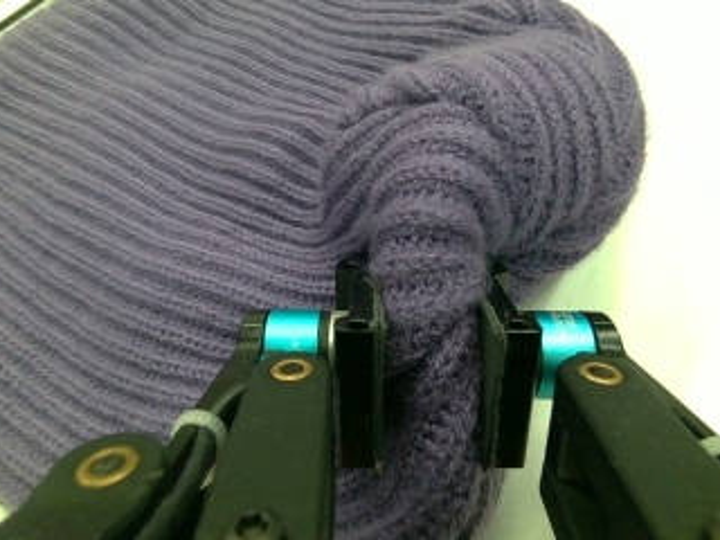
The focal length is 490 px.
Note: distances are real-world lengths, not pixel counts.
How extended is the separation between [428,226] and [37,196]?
0.107m

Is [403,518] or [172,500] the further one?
[403,518]

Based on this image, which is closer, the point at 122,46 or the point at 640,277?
the point at 640,277

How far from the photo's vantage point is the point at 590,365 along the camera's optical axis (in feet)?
0.230

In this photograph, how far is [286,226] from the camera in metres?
0.111

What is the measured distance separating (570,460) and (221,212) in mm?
88

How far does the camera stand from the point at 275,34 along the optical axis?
162 mm

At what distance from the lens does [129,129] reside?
138 mm

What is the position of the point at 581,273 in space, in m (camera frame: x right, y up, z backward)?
(0.059, -0.001, -0.128)

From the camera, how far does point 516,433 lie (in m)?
0.077

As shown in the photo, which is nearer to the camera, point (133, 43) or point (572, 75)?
point (572, 75)

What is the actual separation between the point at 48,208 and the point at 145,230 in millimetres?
32

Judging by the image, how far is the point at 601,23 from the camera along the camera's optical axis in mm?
178

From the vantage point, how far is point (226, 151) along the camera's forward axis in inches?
4.92

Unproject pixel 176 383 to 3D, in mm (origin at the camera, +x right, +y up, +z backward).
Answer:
(-36, -22, -96)

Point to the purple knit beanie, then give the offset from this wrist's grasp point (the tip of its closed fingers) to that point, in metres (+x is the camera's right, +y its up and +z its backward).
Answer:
(172,226), offset (-0.055, 0.017, 0.000)

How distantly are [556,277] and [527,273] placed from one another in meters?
0.028

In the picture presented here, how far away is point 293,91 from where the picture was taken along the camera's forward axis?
14.1 centimetres
